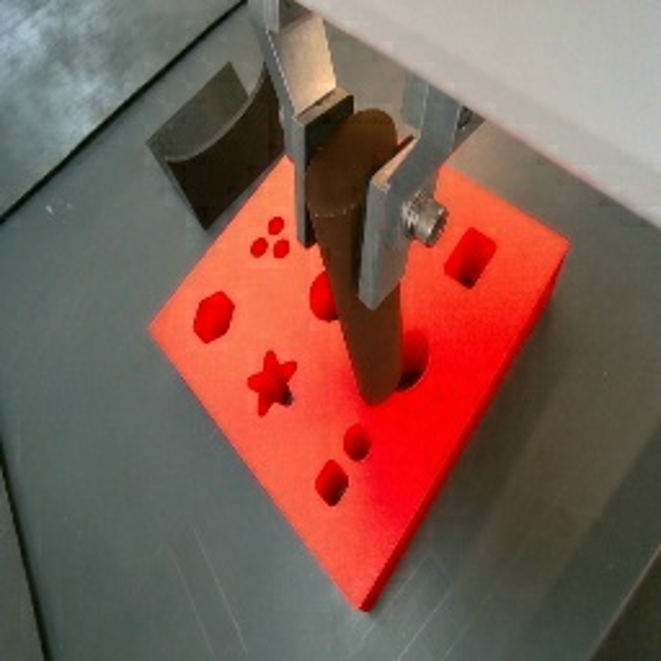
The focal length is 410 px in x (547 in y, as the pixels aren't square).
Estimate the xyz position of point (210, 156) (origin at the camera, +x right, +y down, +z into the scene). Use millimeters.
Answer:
(-107, -127, 384)

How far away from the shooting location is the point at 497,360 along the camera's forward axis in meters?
0.26

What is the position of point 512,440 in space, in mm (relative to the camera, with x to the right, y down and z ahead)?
(133, 56, 281)

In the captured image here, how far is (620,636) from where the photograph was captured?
0.739ft

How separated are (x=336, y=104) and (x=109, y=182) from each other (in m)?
0.45

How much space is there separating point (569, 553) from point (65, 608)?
1.189 ft

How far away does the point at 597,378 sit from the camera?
283 millimetres

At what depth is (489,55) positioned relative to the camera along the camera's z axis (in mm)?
64

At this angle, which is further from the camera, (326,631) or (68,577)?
(68,577)

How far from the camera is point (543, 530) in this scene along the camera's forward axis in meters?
0.26

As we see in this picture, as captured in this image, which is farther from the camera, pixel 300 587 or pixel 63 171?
pixel 63 171

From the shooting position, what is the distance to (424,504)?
0.823 ft

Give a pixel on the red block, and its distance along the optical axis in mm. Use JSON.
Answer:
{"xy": [491, 324], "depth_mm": 264}

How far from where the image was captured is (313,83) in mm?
125

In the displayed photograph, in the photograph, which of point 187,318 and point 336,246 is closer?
point 336,246

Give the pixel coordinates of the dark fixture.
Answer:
[215,135]

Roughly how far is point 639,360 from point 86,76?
63.0cm

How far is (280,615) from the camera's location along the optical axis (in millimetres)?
275

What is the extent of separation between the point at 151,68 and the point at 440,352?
489 mm
